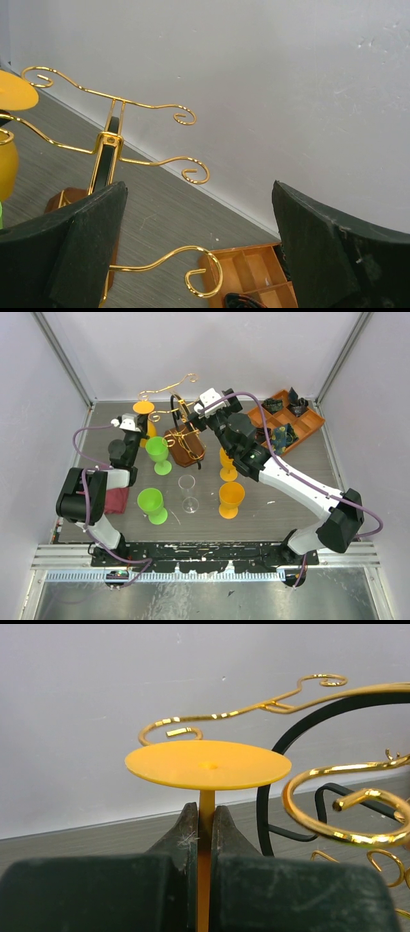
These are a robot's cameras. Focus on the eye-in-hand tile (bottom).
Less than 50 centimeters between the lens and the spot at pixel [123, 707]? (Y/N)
Y
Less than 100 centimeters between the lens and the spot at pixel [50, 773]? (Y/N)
Y
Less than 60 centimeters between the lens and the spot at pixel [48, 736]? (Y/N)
Y
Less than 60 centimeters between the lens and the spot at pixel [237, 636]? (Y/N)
Y
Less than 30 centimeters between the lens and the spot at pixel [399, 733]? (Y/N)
N
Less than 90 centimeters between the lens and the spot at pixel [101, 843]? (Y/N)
Y
